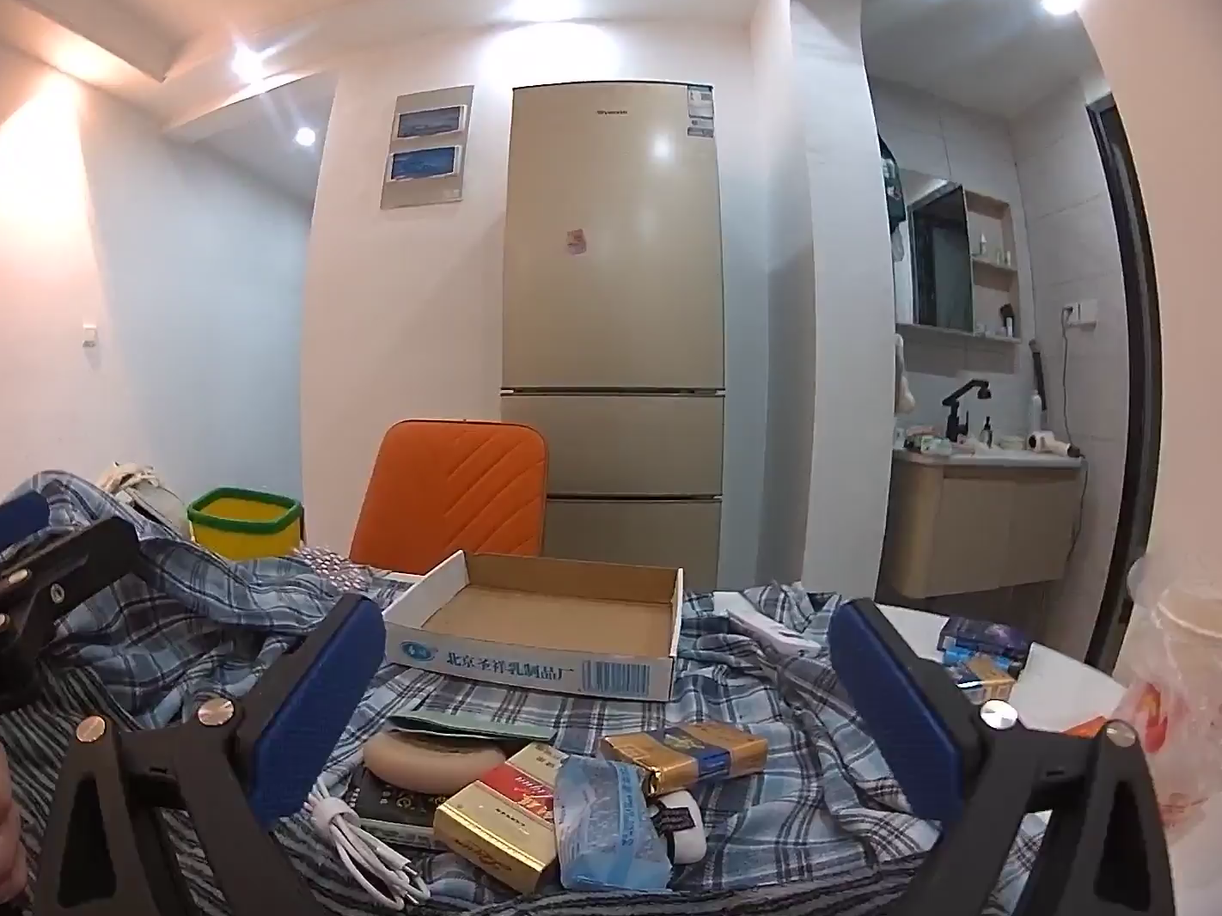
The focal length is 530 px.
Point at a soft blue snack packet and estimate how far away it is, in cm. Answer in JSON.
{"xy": [607, 840], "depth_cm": 16.6}
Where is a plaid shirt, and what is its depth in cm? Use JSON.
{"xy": [192, 626], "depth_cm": 32.6}
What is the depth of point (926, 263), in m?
1.589
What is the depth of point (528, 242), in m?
1.192
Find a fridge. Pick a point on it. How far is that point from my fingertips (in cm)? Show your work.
Where the fingertips would meet: at (607, 593), depth ~ 12.9 cm
Fridge: at (612, 208), depth ~ 117.6 cm
Forward = object depth - fingertip depth = 117.6 - 12.9 = 104.7 cm
Right of the fingertips ~ 2.1 cm
Down from the fingertips ~ -61.0 cm
Distance = sqrt(forward**2 + right**2 + down**2) = sqrt(104.7**2 + 2.1**2 + (-61.0)**2) = 121.2 cm
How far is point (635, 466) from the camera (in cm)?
122.9
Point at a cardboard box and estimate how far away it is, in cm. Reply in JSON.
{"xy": [497, 821], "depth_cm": 19.0}
